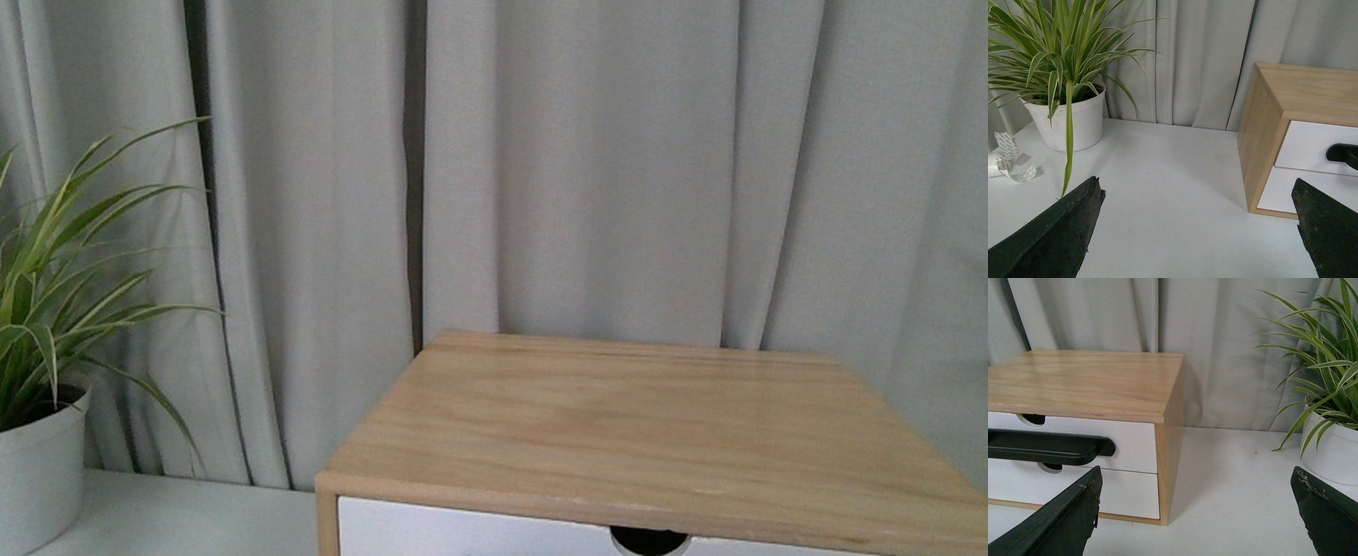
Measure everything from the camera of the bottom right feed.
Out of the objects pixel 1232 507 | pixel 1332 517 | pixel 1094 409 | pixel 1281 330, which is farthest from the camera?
pixel 1281 330

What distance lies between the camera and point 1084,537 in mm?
87

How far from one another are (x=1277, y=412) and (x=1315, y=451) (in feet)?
0.472

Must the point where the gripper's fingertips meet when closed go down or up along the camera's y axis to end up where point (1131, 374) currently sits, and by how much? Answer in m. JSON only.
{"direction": "up", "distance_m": 0.099}

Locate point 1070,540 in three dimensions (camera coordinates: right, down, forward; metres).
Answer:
(-0.035, 0.041, 0.078)

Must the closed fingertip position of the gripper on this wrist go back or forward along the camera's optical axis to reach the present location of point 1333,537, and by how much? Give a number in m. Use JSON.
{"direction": "back", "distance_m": 0.024}

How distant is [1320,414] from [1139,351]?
0.379m

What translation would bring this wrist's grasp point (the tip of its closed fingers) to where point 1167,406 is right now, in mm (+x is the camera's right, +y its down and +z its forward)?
(-15, -39, 184)

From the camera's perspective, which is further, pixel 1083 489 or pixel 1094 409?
pixel 1094 409

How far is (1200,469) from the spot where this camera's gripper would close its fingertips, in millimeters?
398

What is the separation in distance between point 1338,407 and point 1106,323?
49.1 cm

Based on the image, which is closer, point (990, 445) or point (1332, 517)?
point (1332, 517)

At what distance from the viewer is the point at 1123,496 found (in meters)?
0.343

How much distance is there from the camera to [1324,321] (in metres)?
0.434

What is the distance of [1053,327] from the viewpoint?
1.654 ft

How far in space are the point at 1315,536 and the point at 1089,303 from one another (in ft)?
1.748

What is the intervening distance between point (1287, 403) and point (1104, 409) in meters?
0.439

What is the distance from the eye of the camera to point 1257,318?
45.7cm

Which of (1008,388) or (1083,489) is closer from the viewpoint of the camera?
(1083,489)

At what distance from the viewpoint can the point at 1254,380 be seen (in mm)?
524

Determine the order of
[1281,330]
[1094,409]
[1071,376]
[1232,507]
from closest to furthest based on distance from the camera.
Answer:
[1094,409] → [1071,376] → [1232,507] → [1281,330]

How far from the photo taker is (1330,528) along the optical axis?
0.077 m

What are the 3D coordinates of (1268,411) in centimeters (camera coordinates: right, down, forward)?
(23.4, -2.1, 56.4)

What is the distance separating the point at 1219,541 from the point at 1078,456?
0.247 m

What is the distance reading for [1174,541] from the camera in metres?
0.350

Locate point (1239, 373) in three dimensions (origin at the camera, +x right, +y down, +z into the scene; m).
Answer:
(0.150, -0.105, 0.519)

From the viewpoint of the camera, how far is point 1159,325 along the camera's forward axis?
18.70 inches
